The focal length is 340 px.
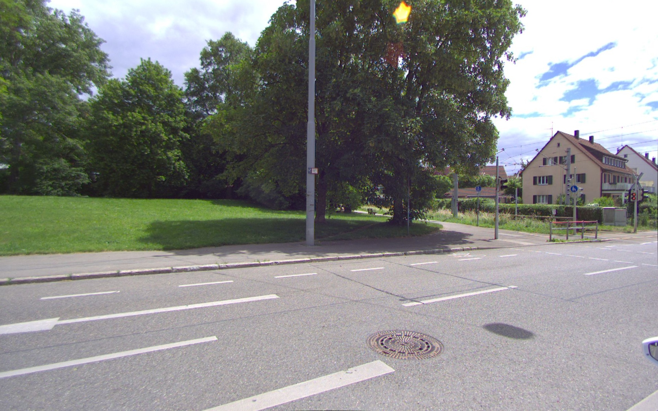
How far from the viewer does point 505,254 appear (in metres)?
11.1

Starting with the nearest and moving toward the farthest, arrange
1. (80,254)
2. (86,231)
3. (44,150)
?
(80,254) < (86,231) < (44,150)

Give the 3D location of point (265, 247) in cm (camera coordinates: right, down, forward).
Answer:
(-215, 122, 1099)

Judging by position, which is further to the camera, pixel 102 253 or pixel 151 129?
pixel 151 129

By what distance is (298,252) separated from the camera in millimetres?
10181

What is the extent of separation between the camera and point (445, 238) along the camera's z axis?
14.7 m

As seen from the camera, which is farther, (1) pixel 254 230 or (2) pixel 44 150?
(2) pixel 44 150

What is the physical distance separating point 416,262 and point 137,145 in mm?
32743

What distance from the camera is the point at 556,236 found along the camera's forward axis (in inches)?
667

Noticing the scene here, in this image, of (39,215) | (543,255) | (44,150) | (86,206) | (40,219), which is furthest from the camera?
(44,150)

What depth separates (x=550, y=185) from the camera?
51.5 metres

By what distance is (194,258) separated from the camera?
343 inches

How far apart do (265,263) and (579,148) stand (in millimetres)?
55299

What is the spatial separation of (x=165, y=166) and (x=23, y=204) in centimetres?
1704

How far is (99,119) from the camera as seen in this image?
32423 millimetres

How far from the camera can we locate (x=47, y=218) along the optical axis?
15317 millimetres

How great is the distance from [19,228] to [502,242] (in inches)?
746

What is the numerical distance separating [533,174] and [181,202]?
5135 cm

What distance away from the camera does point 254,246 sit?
436 inches

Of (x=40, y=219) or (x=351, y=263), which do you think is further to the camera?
(x=40, y=219)

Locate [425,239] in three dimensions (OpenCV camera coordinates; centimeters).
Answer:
(397, 128, 1420)

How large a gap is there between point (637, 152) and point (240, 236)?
81.2 metres

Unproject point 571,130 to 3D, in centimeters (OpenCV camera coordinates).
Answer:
(3815, -1187, 5369)
